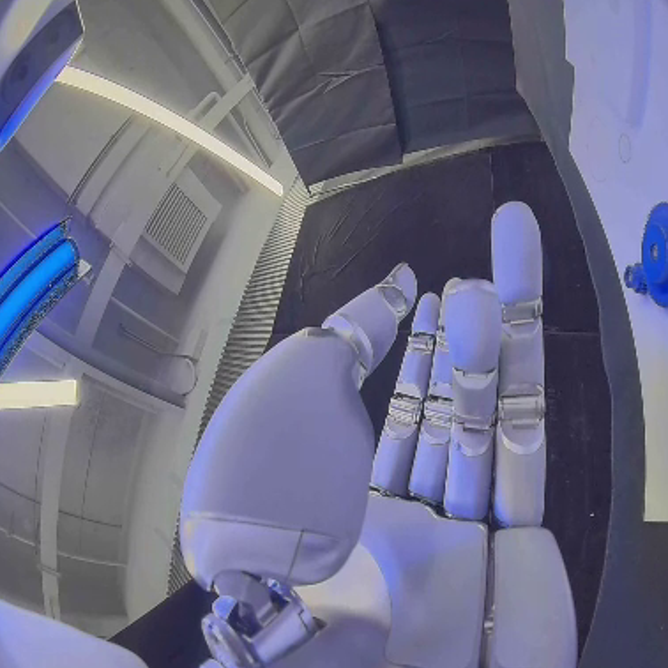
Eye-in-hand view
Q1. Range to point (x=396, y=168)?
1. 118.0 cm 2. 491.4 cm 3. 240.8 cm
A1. 1

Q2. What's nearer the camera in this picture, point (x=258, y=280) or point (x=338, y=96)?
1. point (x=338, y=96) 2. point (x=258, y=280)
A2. 1

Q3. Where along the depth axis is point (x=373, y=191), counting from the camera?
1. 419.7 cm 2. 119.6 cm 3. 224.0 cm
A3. 2

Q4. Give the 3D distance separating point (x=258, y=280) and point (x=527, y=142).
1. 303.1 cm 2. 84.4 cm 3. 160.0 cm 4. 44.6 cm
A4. 3

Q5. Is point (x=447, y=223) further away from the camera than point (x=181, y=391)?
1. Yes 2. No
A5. 2

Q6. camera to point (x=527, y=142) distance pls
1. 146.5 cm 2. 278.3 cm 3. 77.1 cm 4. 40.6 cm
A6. 3

